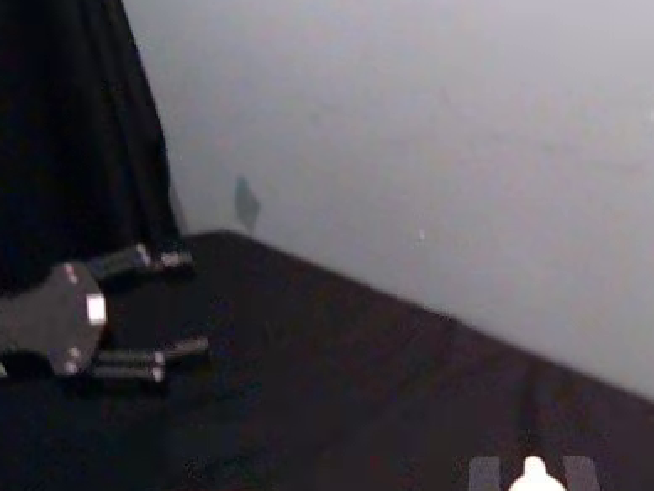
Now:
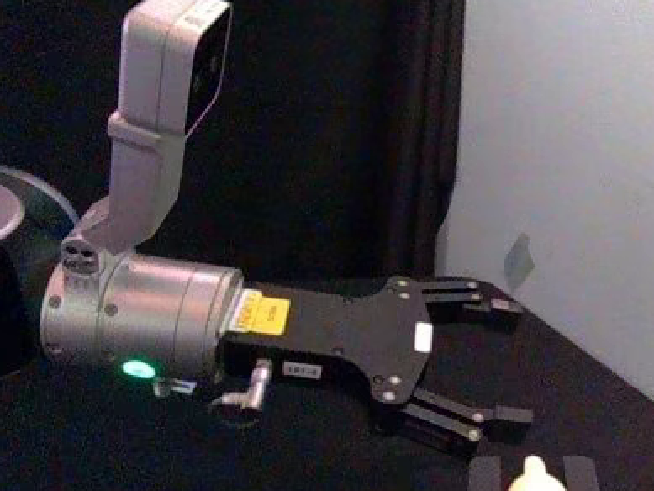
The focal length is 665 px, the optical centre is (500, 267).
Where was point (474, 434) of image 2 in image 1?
[158, 374]
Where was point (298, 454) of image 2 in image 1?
[47, 445]
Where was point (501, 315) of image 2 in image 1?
[177, 269]
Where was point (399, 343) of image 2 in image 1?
[73, 321]
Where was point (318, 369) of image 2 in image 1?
[0, 366]
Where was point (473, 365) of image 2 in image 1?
[215, 312]
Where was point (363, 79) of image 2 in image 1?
[21, 59]
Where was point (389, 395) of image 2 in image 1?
[71, 367]
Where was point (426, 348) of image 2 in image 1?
[101, 317]
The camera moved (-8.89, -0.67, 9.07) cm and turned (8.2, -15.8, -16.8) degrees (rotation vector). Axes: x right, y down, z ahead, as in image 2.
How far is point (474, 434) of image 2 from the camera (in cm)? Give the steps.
Match in image 1: (158, 374)
Lens distortion: small
Corrected for the turn = (158, 374) rotated by (-8.2, 15.8, 16.8) degrees = (331, 386)
Shift in x = 331 − 474 = -143 px
Pixels from centre = 331 − 500 = -169 px
Depth = (focal length × move right − pixels from centre × move ahead) / shift = (665 × (-8.89) − (-169) × 9.07) / (-143) = (-5911.85 − (-1532.83)) / (-143) = -4379.02 / (-143) = 30.6 cm
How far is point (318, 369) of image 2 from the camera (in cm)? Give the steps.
Match in image 1: (0, 366)
Lens distortion: too large to triangulate
Estimated depth ≈ 31.4 cm
